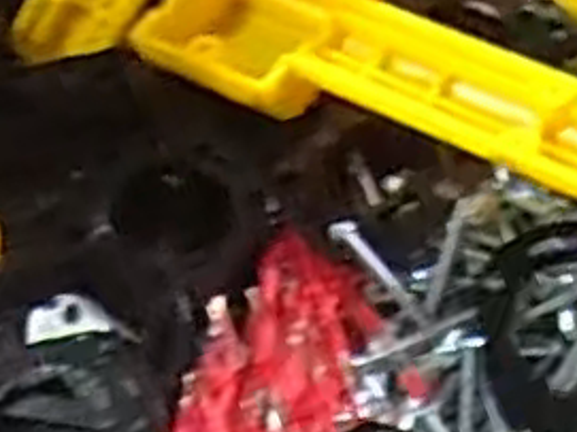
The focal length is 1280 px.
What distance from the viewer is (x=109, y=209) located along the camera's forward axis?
0.362 meters

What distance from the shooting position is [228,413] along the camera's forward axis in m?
0.335

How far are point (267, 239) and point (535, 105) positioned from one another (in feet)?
0.272

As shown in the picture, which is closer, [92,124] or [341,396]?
[341,396]

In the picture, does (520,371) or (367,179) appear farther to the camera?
(367,179)

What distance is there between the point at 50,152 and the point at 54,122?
1.1 centimetres

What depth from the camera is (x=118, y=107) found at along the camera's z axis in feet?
1.245

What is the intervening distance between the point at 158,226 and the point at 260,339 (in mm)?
44

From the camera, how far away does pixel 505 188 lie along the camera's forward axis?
1.186ft

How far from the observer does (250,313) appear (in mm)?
353

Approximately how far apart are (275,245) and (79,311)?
5.6 centimetres

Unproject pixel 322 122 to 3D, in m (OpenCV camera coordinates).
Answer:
(0.010, -0.027, 0.376)

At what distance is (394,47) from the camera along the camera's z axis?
37.1 centimetres

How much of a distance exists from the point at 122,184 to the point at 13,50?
0.079 meters

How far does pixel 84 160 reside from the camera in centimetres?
36.9

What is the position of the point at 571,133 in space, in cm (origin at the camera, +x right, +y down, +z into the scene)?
(7.7, -2.3, 34.4)

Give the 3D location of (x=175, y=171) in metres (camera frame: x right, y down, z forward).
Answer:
(-0.032, -0.013, 0.370)

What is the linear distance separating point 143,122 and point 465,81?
94mm

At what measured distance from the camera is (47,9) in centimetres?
41.1

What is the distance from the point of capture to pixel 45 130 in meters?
0.372
